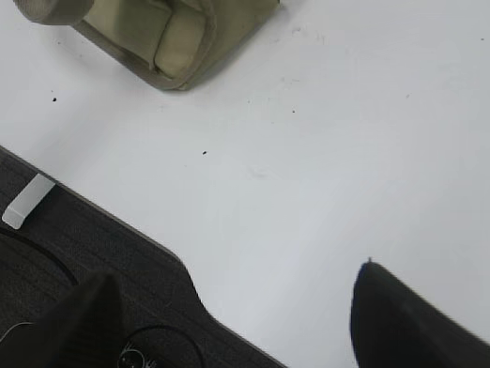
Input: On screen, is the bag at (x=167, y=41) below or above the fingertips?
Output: above
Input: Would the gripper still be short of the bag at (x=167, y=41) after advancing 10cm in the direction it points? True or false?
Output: true
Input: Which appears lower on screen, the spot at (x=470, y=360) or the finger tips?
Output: the spot at (x=470, y=360)
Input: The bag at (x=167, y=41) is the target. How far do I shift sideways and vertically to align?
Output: left 5.2cm, then up 4.0cm
